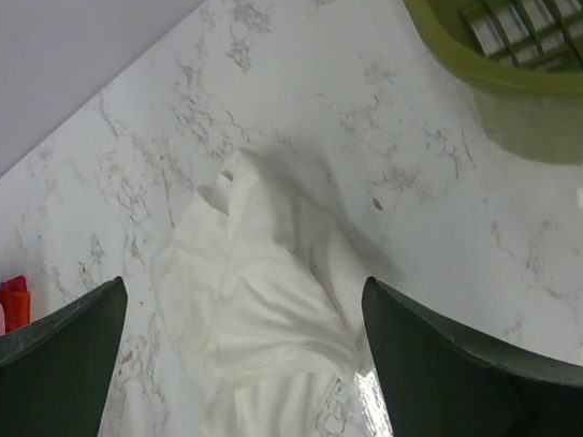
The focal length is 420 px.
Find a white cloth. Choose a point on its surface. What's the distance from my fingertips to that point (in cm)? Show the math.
Where the fingertips would meet: at (242, 290), depth ≈ 14.9 cm
White cloth: at (258, 276), depth ≈ 34.4 cm
Ahead = object depth − fingertip depth = 34.4 − 14.9 = 19.5 cm
Right of the fingertips ≈ 1.0 cm
Down from the fingertips ≈ 1.6 cm
Distance = √(ahead² + right² + down²) = √(19.5² + 1.0² + 1.6²) = 19.6 cm
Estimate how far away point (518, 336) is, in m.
0.290
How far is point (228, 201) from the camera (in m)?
0.388
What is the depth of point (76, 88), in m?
0.636
